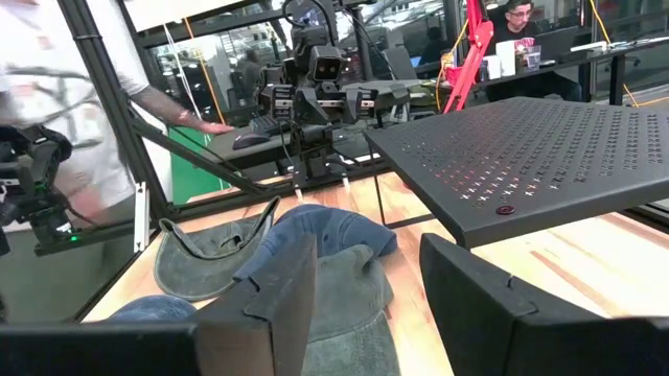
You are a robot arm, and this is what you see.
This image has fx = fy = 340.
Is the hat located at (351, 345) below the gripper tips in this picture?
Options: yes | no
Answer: yes
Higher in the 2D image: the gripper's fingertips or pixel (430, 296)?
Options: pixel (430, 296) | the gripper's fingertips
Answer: the gripper's fingertips
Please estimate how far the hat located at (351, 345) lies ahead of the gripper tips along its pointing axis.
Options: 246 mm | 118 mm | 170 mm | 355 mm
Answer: 118 mm
